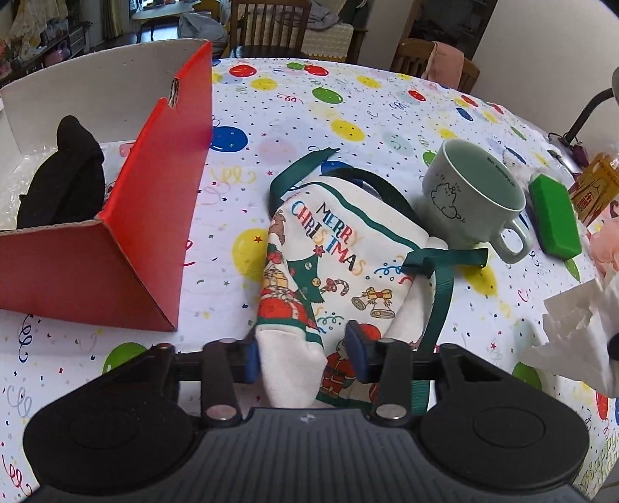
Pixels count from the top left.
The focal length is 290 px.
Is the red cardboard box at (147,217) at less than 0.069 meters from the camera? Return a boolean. False
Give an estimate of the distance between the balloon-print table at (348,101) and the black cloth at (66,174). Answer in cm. My estimate is 36.4 centimeters.
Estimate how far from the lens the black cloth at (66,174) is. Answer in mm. Its depth is about 127 millimeters.
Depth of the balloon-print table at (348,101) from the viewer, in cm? I'd say 37.0 centimeters.
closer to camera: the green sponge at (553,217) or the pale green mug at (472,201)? Going with the pale green mug.
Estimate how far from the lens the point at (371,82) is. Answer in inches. Approximately 17.1 inches.
